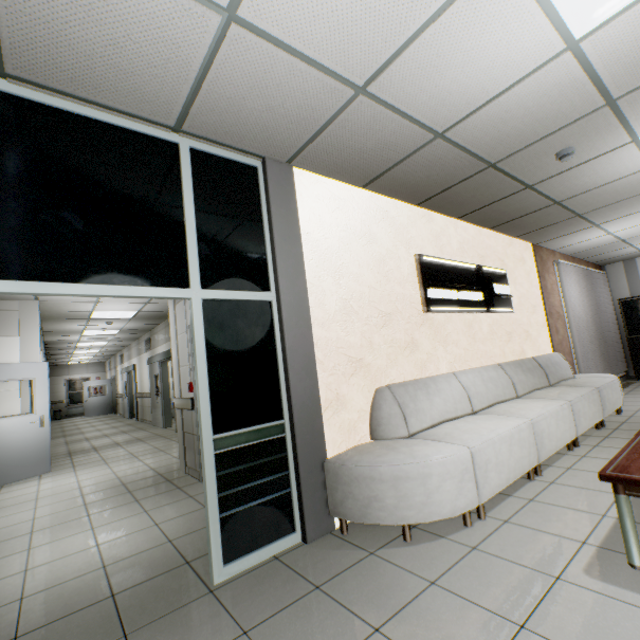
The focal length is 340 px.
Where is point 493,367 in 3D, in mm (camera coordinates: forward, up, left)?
(4727, -664, -2397)

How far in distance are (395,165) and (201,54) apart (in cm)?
208

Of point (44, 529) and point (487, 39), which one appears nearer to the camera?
point (487, 39)

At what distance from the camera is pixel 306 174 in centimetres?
339

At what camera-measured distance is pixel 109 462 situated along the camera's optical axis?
21.0ft

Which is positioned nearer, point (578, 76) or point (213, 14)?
point (213, 14)

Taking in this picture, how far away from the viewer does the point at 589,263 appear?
9.43m

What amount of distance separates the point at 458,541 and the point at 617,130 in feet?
13.2

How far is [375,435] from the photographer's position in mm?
3185

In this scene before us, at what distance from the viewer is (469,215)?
16.5 feet

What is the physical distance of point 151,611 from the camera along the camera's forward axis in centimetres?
203

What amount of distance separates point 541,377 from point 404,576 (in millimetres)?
4422

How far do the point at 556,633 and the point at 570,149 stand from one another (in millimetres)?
4046

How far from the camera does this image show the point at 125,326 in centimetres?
1039

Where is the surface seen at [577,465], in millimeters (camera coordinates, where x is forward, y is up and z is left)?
(3646, -1564, -2744)

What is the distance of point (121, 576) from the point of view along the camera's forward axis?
2.46m

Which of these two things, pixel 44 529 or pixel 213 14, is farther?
pixel 44 529

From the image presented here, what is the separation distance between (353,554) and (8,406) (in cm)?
695

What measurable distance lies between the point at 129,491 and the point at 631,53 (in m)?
6.66

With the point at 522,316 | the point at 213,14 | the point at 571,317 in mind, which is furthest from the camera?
the point at 571,317

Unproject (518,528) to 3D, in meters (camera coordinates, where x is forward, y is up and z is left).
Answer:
(2.54, -1.57, -1.49)

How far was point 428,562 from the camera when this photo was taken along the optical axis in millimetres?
2242

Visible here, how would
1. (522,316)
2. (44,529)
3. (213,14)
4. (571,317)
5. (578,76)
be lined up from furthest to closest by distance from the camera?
(571,317) → (522,316) → (44,529) → (578,76) → (213,14)
